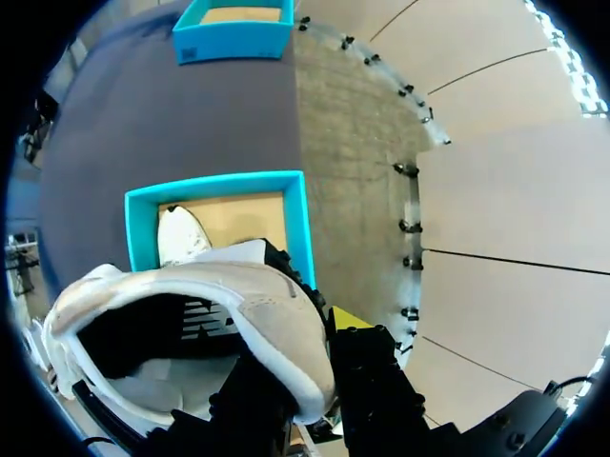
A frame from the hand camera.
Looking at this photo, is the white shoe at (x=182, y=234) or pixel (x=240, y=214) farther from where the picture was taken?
Pixel (x=240, y=214)

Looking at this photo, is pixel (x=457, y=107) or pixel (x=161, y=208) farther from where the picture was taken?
Pixel (x=457, y=107)

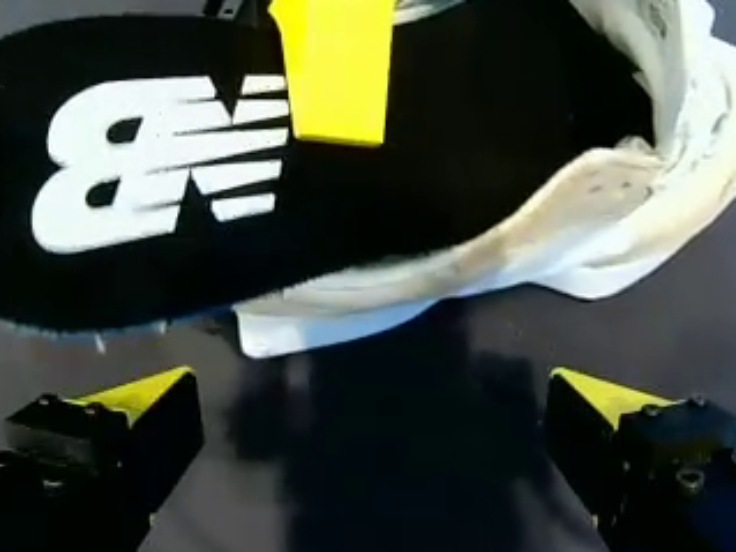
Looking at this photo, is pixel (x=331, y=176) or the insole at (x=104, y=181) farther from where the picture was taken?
Pixel (x=331, y=176)

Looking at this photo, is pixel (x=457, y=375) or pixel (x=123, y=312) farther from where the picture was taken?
Pixel (x=457, y=375)

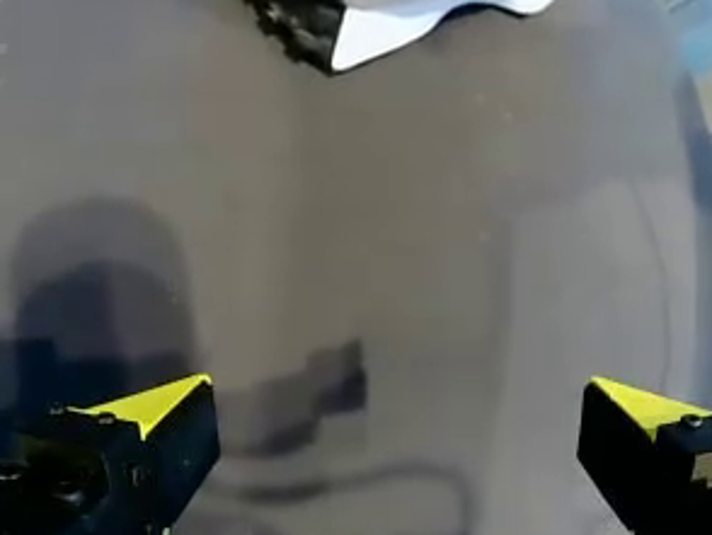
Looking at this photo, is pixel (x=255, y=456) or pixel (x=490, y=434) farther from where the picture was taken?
Pixel (x=490, y=434)

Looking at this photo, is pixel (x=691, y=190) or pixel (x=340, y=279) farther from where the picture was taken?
Pixel (x=691, y=190)

